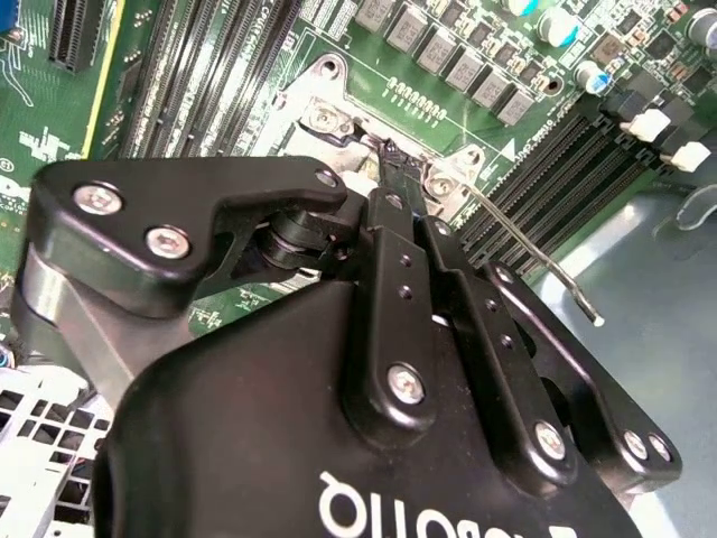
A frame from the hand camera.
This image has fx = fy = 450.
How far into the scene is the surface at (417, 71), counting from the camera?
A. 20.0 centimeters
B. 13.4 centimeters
B. 13.4 centimeters
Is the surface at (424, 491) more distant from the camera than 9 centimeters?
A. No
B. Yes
A. No
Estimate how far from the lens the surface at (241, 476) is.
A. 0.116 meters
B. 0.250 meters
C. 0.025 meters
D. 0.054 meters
D. 0.054 meters
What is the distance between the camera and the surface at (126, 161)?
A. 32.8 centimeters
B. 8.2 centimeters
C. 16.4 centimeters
B. 8.2 centimeters
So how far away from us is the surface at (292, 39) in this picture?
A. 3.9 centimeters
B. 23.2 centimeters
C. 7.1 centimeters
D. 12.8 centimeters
D. 12.8 centimeters
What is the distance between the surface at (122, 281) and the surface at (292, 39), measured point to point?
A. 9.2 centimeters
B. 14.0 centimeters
A. 9.2 centimeters
